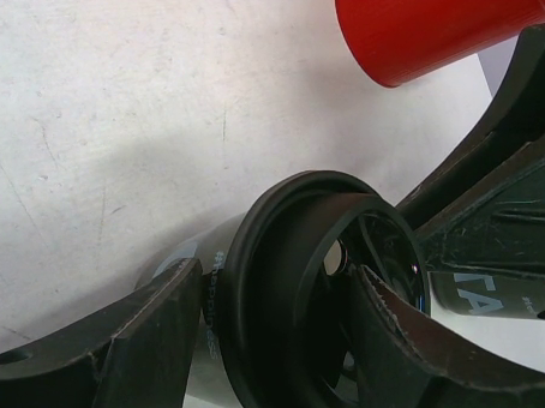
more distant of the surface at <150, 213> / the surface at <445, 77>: the surface at <445, 77>
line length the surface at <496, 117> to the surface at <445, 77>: 0.31 m
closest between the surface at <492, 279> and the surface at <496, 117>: the surface at <496, 117>
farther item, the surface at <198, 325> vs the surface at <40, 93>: the surface at <40, 93>
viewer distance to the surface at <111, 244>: 0.21 m
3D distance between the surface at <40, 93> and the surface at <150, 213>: 0.07 m
